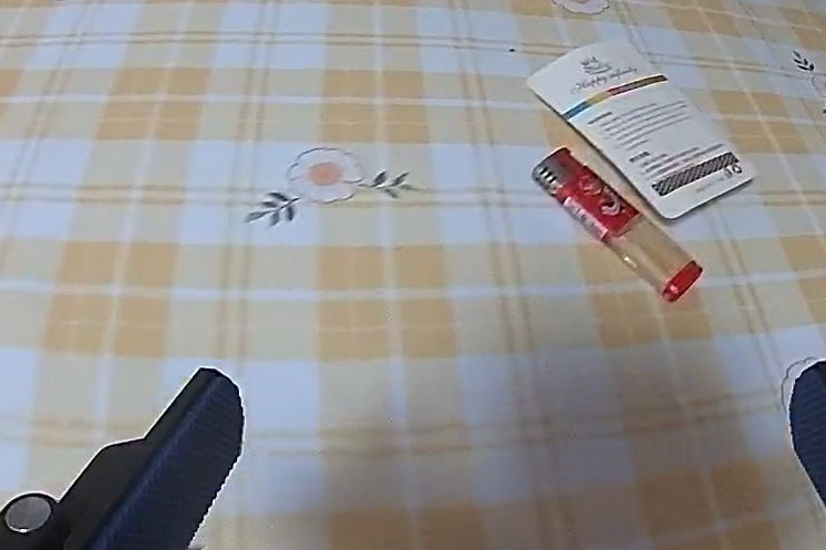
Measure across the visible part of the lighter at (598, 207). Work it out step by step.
True size ≈ 8.3 cm
Opposite edges: (544, 159), (689, 287)
Size in the image = √((689 - 544)² + (287 - 159)²) = 193 px
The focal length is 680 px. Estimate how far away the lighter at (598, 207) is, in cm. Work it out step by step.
Depth = focal length × true size / size in the image = 680 × 8.3 / 193 = 29.2 cm
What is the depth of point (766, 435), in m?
0.24
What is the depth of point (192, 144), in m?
0.27
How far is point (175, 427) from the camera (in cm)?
8.6
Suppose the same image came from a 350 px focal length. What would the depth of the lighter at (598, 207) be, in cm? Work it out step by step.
Depth = focal length × true size / size in the image = 350 × 8.3 / 193 = 15.1 cm
